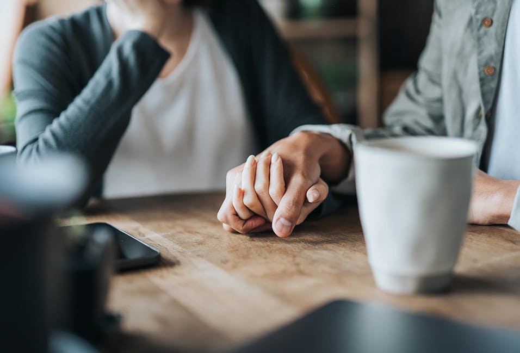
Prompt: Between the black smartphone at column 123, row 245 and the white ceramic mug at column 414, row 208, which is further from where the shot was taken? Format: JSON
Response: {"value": "black smartphone"}

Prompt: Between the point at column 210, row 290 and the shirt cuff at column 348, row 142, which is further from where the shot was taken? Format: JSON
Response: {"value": "shirt cuff at column 348, row 142"}

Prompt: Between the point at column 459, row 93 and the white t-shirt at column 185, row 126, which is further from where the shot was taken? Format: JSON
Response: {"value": "white t-shirt at column 185, row 126"}

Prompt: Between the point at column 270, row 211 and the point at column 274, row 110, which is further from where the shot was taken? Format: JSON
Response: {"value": "point at column 274, row 110"}

